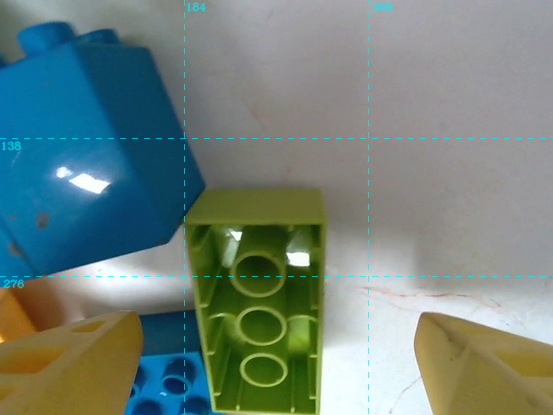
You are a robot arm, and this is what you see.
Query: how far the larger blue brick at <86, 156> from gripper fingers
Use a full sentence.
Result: The distance from the fingertips to the larger blue brick at <86, 156> is 6.5 centimeters.
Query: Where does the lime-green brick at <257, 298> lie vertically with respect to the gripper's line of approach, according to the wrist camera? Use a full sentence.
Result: The vertical component of the lime-green brick at <257, 298>'s offset from the gripper axis, in the wrist image, is 1.3 centimeters up.
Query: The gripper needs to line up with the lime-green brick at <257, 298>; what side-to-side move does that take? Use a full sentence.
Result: The off-center distance of the lime-green brick at <257, 298> from the gripper centerline is 0.6 centimeters left.
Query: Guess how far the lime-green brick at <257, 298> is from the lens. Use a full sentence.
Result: The lime-green brick at <257, 298> lies at roughly 8.6 centimeters from the camera.
